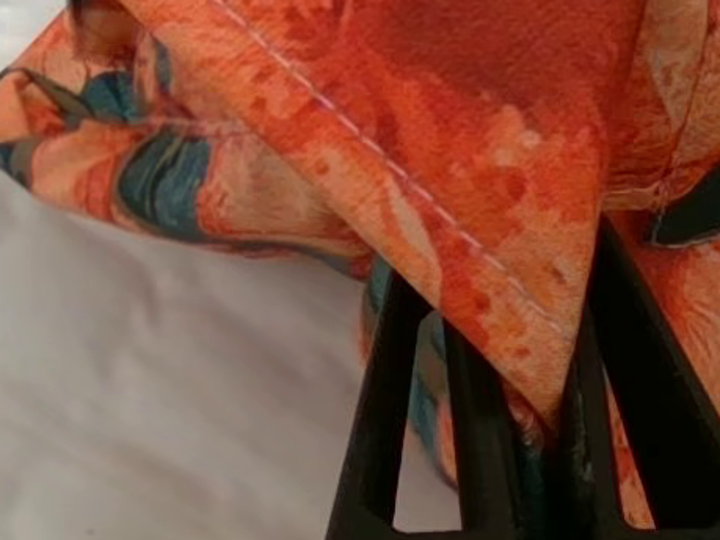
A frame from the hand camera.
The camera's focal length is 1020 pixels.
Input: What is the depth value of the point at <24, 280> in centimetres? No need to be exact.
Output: That's 42 centimetres.
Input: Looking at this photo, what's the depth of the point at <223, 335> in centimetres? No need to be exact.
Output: About 42 centimetres from the camera.
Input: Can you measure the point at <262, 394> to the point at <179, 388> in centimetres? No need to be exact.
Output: approx 3 centimetres
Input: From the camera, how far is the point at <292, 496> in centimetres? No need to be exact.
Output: It's about 41 centimetres away.
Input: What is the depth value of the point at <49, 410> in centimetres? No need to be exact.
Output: Around 41 centimetres.
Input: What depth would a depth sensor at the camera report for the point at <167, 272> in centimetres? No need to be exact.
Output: Its depth is about 43 centimetres.
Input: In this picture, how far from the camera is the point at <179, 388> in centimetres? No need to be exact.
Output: 41 centimetres or so.
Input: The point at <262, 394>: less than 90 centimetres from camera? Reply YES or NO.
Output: YES
